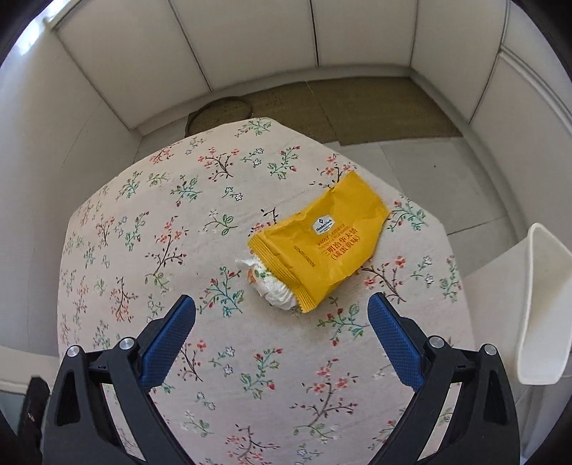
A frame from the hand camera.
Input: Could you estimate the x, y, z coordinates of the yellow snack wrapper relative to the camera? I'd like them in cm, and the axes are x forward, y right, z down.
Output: (17.7, 2.3, 1.1)
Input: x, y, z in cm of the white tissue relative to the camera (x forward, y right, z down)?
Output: (16.8, -0.7, 4.1)
